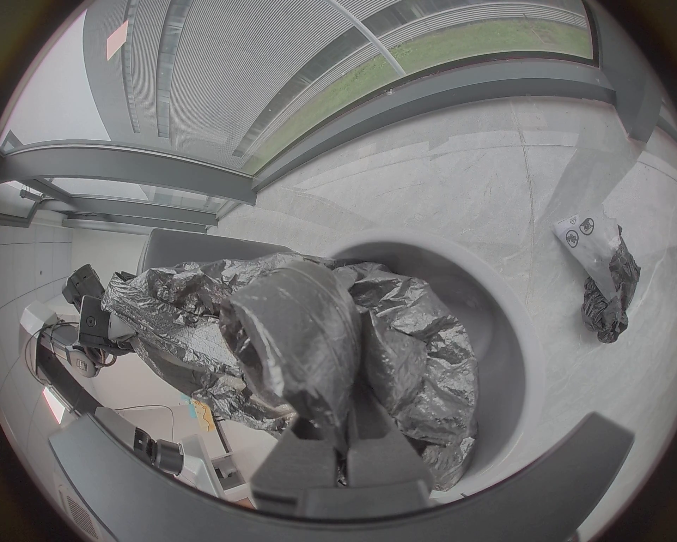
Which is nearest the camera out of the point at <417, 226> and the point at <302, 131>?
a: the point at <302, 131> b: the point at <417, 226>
b
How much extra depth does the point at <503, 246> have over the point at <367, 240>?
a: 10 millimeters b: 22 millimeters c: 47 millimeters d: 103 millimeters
d
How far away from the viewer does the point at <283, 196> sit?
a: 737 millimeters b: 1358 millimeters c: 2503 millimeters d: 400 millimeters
a
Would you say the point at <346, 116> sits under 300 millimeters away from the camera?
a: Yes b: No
b
